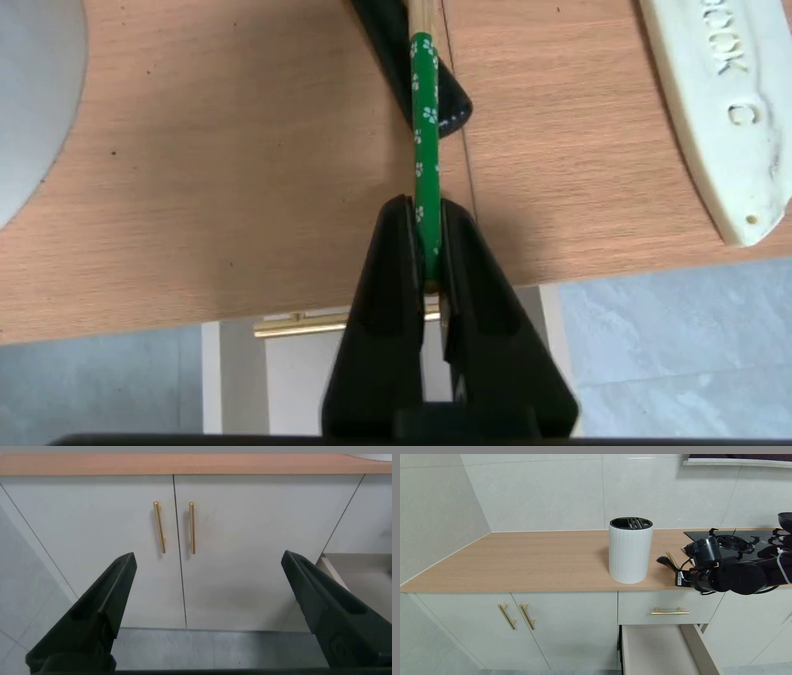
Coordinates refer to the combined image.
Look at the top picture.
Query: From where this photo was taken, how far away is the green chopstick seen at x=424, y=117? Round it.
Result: The depth is 0.12 m.
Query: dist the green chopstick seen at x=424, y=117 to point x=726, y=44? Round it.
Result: 0.10 m or so.
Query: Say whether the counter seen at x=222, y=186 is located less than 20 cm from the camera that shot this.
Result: yep
